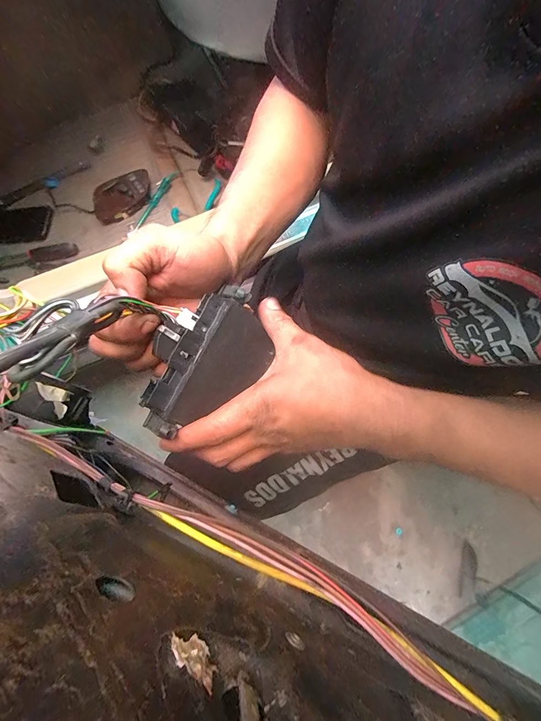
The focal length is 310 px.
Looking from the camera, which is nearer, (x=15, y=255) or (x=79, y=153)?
(x=15, y=255)

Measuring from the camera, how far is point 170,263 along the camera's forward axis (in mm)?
209

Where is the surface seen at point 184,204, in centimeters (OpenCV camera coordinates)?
(-18.4, -33.4, 66.4)

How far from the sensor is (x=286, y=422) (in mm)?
216

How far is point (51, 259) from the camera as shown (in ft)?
2.07

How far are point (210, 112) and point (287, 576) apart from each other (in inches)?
33.22

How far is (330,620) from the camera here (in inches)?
7.17

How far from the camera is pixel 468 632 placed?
1.904 ft

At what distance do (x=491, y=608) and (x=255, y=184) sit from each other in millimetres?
842

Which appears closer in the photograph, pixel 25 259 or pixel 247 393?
pixel 247 393

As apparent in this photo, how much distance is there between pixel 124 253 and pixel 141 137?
2.494 feet

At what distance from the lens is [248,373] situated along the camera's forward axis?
0.842 ft

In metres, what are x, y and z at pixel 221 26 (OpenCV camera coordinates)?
(-0.062, -0.421, 0.390)

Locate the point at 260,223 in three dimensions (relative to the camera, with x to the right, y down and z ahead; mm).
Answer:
(-9, -124, 280)

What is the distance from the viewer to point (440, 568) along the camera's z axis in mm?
646

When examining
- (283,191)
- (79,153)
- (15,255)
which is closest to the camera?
(283,191)

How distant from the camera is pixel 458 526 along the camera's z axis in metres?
0.68

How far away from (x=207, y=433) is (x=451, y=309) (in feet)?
0.62

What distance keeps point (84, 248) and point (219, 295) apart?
0.56 meters

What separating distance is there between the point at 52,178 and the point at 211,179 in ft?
1.20

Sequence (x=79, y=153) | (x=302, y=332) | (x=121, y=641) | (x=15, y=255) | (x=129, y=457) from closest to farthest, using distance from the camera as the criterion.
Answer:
(x=121, y=641) < (x=302, y=332) < (x=129, y=457) < (x=15, y=255) < (x=79, y=153)

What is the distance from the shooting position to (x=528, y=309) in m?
0.17

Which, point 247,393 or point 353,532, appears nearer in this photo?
point 247,393
